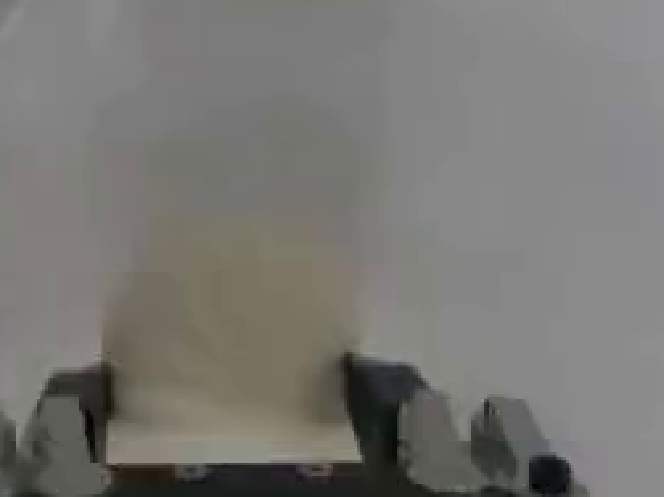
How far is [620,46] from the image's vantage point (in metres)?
0.299

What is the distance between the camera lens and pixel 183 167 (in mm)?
248

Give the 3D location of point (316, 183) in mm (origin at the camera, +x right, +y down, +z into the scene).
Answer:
(-5, -20, 266)

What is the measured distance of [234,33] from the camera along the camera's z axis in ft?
0.807

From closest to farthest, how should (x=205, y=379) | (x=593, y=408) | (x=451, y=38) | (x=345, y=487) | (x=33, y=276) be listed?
(x=345, y=487) < (x=205, y=379) < (x=33, y=276) < (x=451, y=38) < (x=593, y=408)

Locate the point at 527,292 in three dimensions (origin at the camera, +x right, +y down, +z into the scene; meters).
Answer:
(0.064, 0.014, 0.303)

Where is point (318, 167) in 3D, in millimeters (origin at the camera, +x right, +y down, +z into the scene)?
(-5, -25, 265)

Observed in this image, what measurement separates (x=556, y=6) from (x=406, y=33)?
0.054m

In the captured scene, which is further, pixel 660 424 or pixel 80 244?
pixel 660 424

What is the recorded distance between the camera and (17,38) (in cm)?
22.1

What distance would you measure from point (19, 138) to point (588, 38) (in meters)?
0.185

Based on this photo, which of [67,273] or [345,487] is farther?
[67,273]

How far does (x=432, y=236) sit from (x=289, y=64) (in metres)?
0.073

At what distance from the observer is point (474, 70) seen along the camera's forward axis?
280 mm

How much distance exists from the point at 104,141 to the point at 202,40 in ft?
0.133

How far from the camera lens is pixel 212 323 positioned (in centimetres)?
20.6

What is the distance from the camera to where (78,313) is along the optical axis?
24.2cm

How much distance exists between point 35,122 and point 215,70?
0.054m

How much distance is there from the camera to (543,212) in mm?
300

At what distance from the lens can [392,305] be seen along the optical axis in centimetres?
28.4

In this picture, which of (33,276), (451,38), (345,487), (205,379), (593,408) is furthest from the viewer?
(593,408)

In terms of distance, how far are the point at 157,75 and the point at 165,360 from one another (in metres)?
0.085
